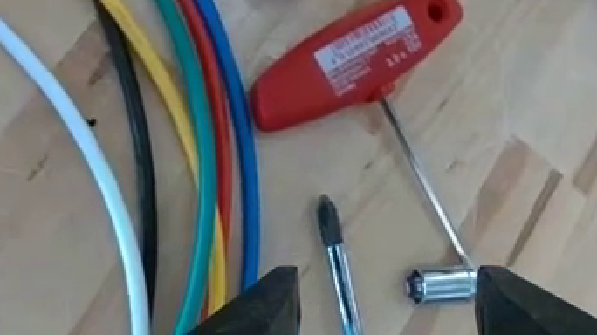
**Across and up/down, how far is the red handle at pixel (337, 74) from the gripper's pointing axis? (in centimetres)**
1.2 centimetres left; 3.2 centimetres up.

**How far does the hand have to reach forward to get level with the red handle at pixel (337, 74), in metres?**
0.072 metres.

